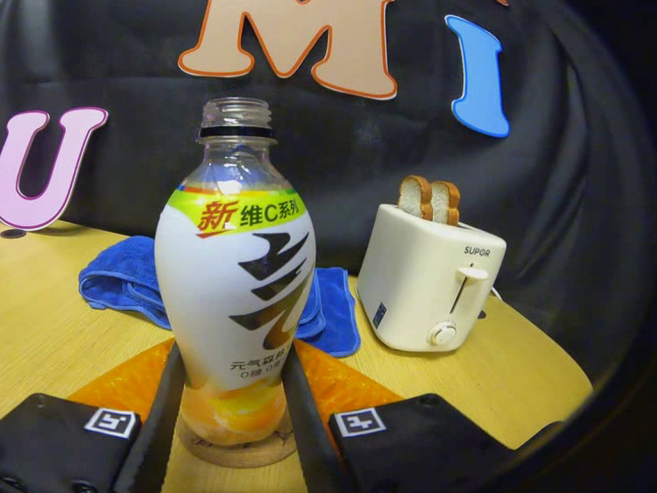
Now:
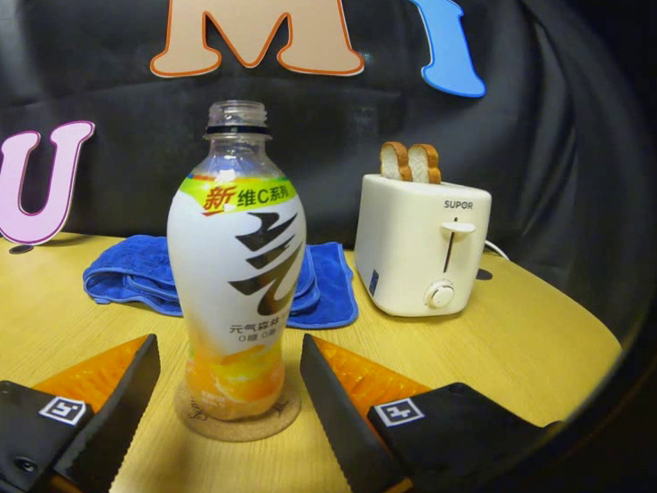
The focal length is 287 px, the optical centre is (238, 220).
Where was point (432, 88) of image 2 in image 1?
[459, 122]
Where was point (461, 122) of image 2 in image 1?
[482, 160]
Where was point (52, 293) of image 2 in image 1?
[43, 289]
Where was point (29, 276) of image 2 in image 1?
[20, 266]
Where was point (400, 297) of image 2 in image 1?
[404, 333]
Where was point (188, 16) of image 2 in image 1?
[227, 14]
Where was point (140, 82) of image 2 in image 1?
[164, 76]
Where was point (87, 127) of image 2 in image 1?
[100, 115]
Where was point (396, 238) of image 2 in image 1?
[410, 275]
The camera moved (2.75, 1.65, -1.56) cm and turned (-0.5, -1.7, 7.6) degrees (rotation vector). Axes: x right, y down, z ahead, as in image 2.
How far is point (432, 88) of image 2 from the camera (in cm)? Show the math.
Same point in image 1: (459, 122)
Lens distortion: too large to triangulate
Estimated depth ~ 37.9 cm
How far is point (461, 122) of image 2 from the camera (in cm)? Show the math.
Same point in image 1: (482, 160)
Lens distortion: too large to triangulate
Estimated depth ~ 38.6 cm
